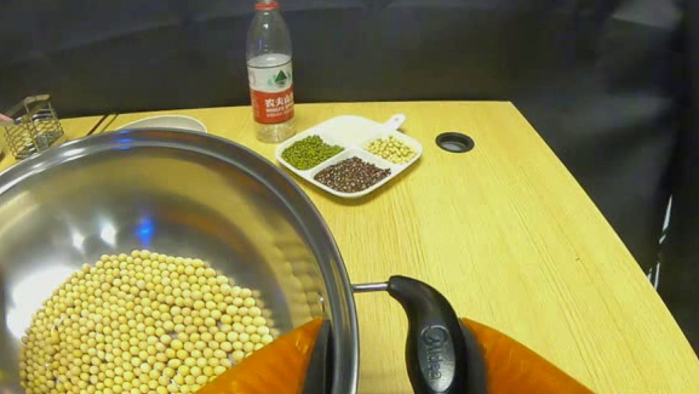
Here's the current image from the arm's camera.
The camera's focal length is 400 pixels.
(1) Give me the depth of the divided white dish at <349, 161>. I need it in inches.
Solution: 18.7
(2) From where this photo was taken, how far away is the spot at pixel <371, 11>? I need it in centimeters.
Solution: 53.9
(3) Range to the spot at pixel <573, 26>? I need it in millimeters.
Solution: 508
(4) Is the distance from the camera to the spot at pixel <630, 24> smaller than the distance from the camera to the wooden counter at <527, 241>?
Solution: nope
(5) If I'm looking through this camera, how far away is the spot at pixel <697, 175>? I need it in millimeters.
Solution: 477
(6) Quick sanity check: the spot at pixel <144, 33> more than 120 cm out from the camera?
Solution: nope
